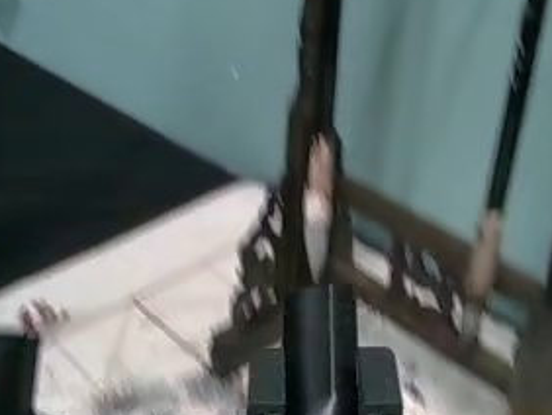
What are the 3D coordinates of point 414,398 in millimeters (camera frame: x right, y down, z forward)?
(67, 92, 385)

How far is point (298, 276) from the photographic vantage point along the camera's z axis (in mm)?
389

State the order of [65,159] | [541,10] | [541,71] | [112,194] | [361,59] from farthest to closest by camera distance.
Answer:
[65,159] → [112,194] → [361,59] → [541,71] → [541,10]

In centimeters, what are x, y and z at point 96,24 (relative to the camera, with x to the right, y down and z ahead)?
(-15.1, -15.5, 64.0)

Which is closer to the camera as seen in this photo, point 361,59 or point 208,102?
point 361,59

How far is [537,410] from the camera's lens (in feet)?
0.907

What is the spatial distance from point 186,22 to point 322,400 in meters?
0.440

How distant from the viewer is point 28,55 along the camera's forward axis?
29.33 inches

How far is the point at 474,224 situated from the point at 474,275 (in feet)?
0.491

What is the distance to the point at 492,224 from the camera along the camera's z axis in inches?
11.08

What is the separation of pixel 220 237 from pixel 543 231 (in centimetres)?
19.6

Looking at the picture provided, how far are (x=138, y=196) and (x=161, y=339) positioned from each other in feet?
0.471

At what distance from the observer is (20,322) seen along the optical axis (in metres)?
0.427

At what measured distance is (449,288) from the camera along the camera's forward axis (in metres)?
0.328

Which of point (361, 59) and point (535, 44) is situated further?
point (361, 59)

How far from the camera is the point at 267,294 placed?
0.392 metres

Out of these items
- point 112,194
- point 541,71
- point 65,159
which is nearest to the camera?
point 541,71

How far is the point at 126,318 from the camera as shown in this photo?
43.0cm

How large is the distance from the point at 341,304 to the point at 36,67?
0.618m

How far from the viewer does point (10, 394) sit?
9.19 inches

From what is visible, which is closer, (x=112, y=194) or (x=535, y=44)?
(x=535, y=44)

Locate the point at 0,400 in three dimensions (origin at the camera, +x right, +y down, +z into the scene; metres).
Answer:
(-0.080, 0.056, 0.232)

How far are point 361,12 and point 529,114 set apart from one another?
0.374 feet
